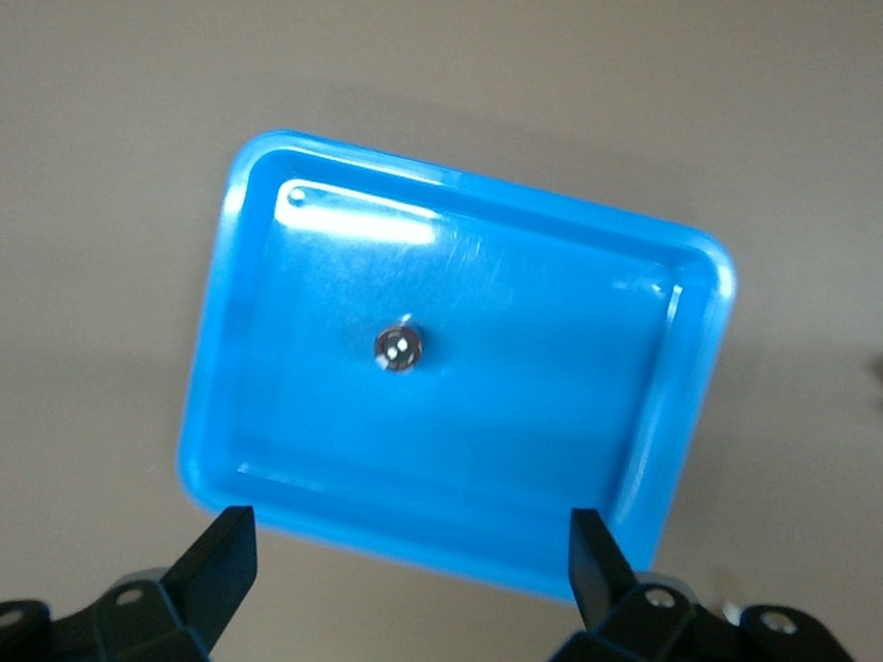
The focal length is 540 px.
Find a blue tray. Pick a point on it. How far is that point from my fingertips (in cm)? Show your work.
Where the fingertips would meet: at (412, 539), depth ≈ 16.4 cm
Blue tray: at (566, 317), depth ≈ 37.3 cm
Ahead = object depth − fingertip depth = 37.3 − 16.4 = 20.9 cm
Right of the fingertips ≈ 9.4 cm
Down from the fingertips ≈ -7.6 cm
Straight-line distance = √(ahead² + right² + down²) = √(20.9² + 9.4² + (-7.6)²) = 24.1 cm
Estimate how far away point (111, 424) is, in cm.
39.2
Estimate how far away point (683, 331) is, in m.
0.358
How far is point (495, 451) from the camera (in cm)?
38.6
